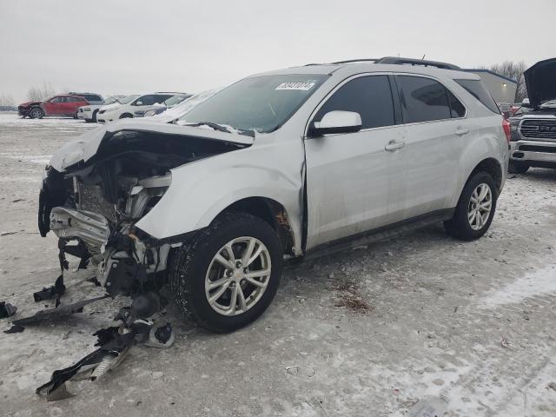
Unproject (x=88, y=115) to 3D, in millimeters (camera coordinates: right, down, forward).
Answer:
(-11056, -5389, 25234)

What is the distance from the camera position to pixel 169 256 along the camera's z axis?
2.77 m

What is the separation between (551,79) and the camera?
8281 mm

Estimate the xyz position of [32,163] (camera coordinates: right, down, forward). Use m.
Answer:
(-5.49, -1.00, 9.70)

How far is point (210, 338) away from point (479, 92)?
13.1 feet

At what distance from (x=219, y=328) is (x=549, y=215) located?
5.50 meters

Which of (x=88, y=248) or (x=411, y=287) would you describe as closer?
(x=88, y=248)

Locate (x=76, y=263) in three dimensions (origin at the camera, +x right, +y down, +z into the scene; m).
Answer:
(-1.93, 0.53, 4.14)

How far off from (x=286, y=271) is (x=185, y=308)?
58.3 inches

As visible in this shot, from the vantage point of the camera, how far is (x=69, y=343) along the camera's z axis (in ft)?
9.12

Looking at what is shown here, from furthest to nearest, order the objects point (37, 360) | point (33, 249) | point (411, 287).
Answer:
point (33, 249)
point (411, 287)
point (37, 360)

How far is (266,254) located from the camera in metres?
3.00

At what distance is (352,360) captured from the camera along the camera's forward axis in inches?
105

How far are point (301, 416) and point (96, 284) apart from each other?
203 centimetres

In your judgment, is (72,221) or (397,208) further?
(397,208)

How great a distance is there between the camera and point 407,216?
4.04 metres

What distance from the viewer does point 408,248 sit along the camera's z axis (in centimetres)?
474

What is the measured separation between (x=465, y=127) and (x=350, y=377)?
308 cm

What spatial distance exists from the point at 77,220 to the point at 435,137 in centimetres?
320

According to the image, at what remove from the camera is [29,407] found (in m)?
2.21

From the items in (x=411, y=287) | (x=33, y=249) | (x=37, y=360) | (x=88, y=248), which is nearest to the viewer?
(x=37, y=360)

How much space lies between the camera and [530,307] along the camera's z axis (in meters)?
3.39

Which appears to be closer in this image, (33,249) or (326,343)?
(326,343)
